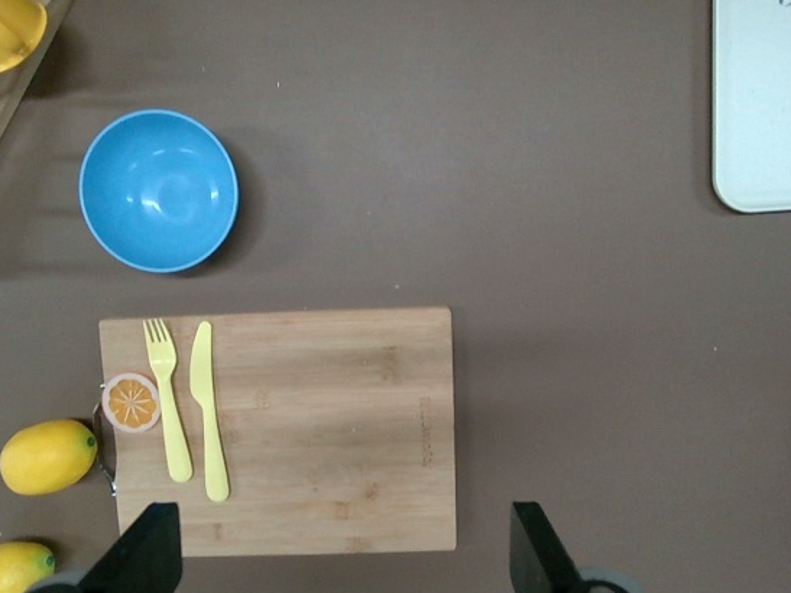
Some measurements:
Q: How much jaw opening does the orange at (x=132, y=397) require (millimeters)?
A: About 54 millimeters, judging by the image.
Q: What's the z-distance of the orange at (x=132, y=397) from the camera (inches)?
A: Depth: 20.7 inches.
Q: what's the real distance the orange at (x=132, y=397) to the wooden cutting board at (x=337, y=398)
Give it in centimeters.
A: Best guess: 19.4 centimeters.
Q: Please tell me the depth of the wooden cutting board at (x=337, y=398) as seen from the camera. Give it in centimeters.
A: I'd say 52.7 centimeters.
